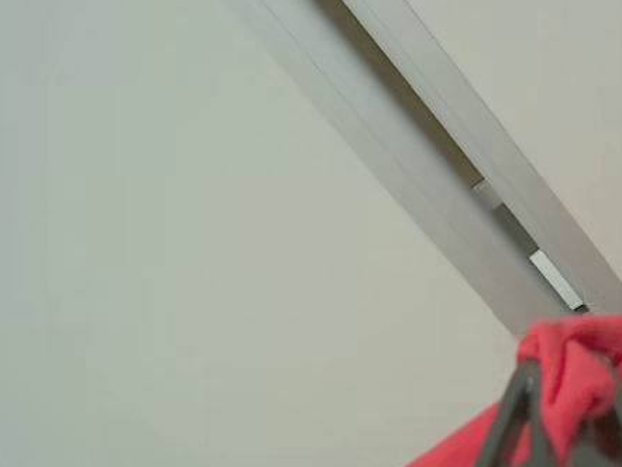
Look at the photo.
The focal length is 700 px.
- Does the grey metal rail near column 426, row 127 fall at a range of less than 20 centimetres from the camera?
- no
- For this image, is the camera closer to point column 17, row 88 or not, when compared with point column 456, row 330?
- no
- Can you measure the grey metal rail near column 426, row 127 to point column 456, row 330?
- 13.6 centimetres
